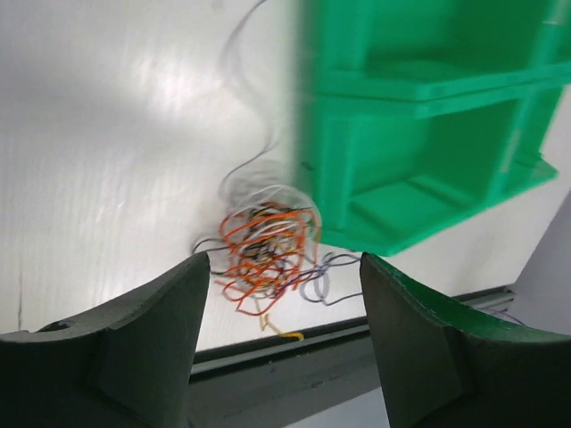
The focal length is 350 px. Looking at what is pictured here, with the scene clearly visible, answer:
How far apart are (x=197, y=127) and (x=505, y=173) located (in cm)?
28.9

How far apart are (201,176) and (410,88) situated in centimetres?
15.2

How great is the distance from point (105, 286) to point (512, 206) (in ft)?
2.02

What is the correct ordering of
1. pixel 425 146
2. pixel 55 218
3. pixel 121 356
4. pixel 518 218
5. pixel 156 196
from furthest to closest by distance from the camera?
pixel 518 218 → pixel 425 146 → pixel 156 196 → pixel 55 218 → pixel 121 356

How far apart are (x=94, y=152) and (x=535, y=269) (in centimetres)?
93.5

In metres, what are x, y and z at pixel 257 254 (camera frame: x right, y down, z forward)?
(-0.020, 0.023, 0.280)

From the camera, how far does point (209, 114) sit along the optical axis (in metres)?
0.23

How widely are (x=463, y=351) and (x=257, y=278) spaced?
237mm

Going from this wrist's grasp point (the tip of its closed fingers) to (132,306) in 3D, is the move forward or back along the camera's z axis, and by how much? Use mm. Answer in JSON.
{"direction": "back", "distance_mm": 60}

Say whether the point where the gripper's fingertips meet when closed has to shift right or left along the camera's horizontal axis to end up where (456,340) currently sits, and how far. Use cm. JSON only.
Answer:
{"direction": "right", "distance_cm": 3.4}

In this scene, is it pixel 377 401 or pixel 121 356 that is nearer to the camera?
pixel 121 356

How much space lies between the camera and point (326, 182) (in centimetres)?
26.7

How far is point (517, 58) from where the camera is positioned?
0.28 meters

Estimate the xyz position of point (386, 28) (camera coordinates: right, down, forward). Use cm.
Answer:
(8.2, -15.5, 26.9)

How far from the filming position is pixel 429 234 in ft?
0.99

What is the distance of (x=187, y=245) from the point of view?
26.7 cm

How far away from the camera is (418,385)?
0.273ft

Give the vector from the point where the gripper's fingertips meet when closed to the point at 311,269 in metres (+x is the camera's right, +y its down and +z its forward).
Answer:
(0.031, 0.029, 0.209)

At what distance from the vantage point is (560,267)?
76.3 cm

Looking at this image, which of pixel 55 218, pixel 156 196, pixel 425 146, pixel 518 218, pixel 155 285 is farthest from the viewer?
pixel 518 218

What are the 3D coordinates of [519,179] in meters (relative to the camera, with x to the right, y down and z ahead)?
(0.263, -0.051, 0.378)

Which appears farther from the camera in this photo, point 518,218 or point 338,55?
point 518,218

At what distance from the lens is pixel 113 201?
0.727 feet

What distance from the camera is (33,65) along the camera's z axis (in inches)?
6.67

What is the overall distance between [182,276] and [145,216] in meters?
0.14

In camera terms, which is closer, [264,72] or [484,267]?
[264,72]

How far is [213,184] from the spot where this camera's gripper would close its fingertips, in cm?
12.6
